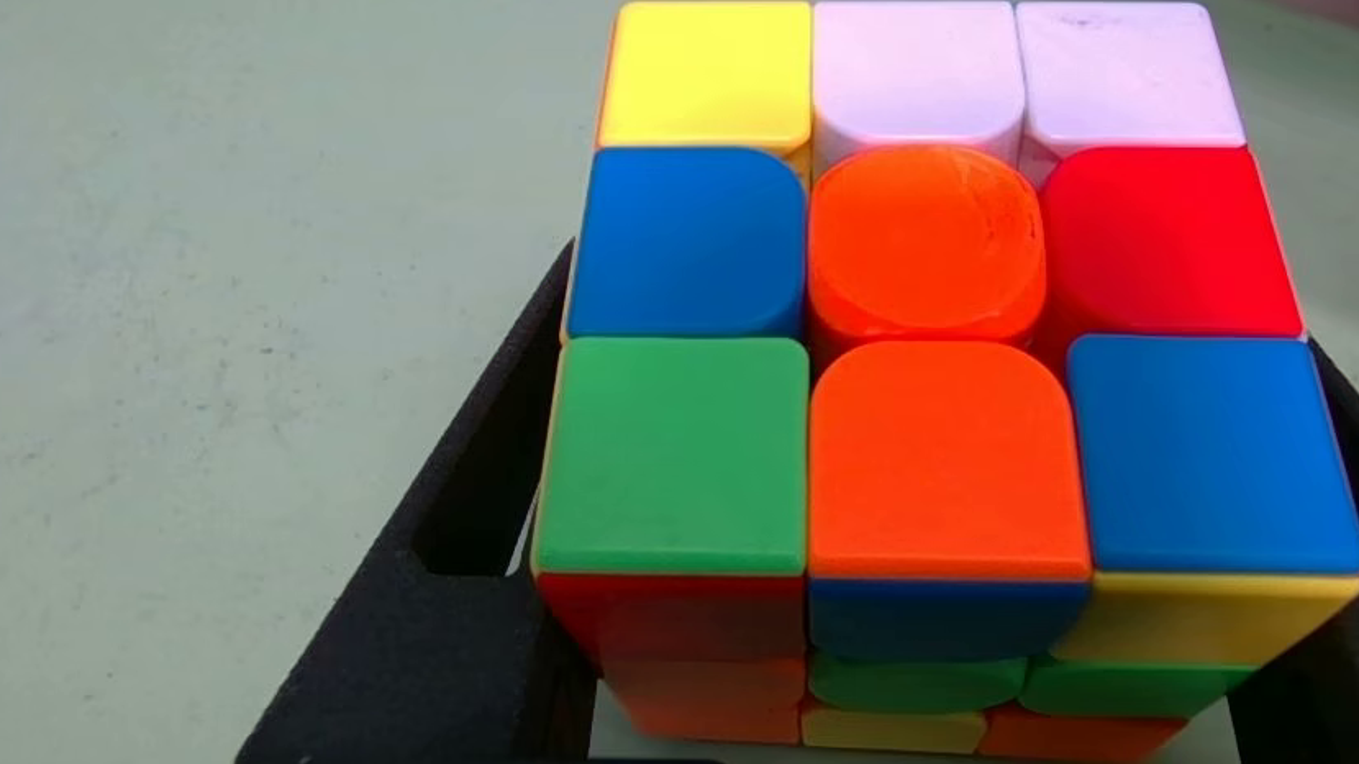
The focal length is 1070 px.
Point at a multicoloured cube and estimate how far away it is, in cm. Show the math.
Location: (945, 520)
Edges: (559, 377), (1318, 384)
Span in pixels = sqrt((1318 - 559)^2 + (384 - 377)^2) = 759 px
True span: about 5.4 cm
Distance = focal length * true span / span in pixels = 1070 * 5.4 / 759 = 7.6 cm
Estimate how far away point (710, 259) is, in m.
0.082
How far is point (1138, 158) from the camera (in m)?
0.087
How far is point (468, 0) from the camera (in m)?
0.192
